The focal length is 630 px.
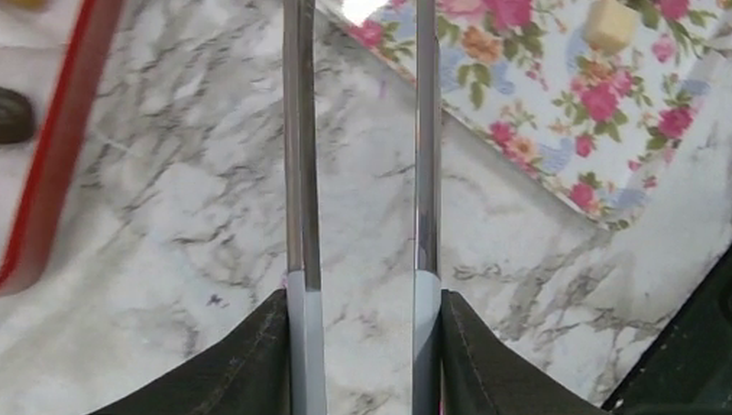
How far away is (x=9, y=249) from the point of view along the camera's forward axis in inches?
9.84

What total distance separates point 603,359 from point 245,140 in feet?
0.820

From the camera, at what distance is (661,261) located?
392 millimetres

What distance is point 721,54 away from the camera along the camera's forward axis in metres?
0.395

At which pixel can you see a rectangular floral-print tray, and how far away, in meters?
(533, 103), 0.372 meters

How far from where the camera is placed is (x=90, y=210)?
1.020 feet

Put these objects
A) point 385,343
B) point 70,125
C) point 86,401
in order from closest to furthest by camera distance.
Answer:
point 70,125, point 86,401, point 385,343

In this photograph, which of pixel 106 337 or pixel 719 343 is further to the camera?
pixel 719 343

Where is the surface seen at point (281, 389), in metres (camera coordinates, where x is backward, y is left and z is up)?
(-0.118, 0.016, -0.034)

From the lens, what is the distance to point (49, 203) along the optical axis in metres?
0.281

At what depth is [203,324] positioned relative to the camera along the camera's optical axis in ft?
1.050

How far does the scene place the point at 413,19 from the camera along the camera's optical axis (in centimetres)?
35.5

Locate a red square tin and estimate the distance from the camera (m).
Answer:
(101,44), 0.302 m

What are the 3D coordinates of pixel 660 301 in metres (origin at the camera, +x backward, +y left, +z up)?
(-0.390, -0.189, -0.060)

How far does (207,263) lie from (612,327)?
245 mm

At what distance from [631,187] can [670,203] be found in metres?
0.037

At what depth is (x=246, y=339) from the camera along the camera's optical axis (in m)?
0.111

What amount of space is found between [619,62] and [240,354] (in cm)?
35.8

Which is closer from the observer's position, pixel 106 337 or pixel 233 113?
pixel 106 337
